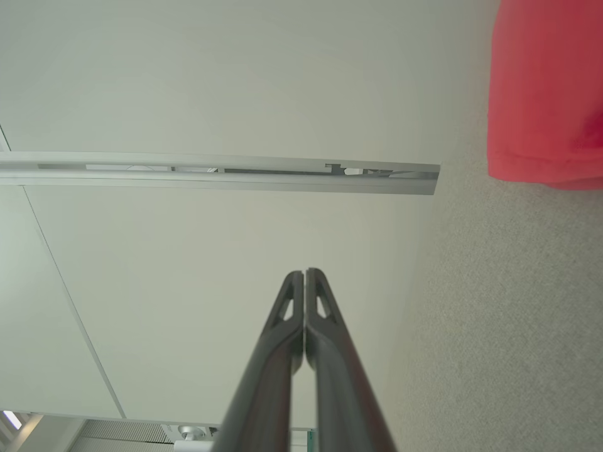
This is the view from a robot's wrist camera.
Measured from the camera, the garment near (592, 94) is thirteen centimetres away.
The point at (553, 25) sits fifteen centimetres from the camera.
As for the point at (233, 339) and the point at (381, 57), the farther away is the point at (233, 339).
Of the point at (112, 328) and the point at (367, 121), the camera is closer to the point at (367, 121).
